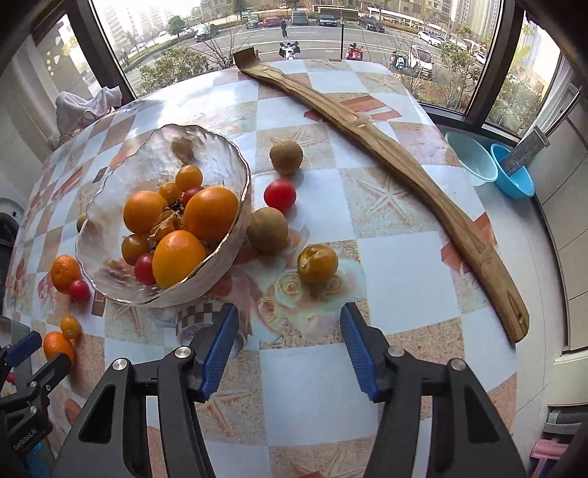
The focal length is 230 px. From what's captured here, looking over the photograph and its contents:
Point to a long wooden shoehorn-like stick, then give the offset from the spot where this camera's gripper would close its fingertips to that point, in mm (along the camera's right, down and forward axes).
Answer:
[404, 173], offset (84, -94, 14)

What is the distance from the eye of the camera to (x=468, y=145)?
80.7cm

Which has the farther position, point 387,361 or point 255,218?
point 255,218

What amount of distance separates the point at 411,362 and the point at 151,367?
9.9 centimetres

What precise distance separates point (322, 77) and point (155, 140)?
0.22 metres

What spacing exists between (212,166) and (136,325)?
0.13m

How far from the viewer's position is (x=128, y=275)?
0.428 ft

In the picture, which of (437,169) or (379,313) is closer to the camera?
(379,313)

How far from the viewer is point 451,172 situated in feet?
0.51

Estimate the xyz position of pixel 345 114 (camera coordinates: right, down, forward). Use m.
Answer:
(0.052, -0.123, 0.174)

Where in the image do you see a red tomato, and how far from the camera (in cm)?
[280, 195], 14.3 cm

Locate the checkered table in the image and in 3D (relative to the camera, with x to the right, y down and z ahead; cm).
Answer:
[318,386], at (1.7, 7.6, 11.0)

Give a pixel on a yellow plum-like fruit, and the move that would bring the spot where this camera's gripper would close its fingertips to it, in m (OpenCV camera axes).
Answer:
(318, 264), offset (0.015, -0.030, -0.011)

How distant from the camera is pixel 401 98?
20.2 centimetres

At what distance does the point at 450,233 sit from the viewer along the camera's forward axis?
13.0 centimetres

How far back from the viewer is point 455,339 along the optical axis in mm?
108

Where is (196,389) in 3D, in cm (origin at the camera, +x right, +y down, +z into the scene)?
(-3.1, 4.6, 6.1)

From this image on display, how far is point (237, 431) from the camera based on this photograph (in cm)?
10.1

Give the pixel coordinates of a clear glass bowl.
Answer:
[227,235]

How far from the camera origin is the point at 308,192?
0.16m

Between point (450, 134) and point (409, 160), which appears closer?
point (409, 160)

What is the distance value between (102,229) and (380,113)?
274mm
